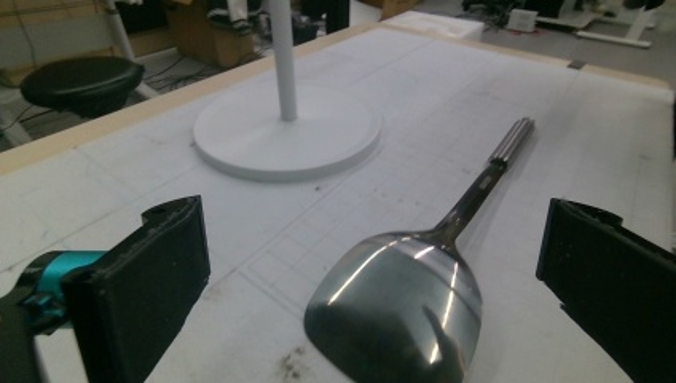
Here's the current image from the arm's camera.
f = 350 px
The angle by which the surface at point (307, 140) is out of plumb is 89°.
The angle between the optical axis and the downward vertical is 50°.
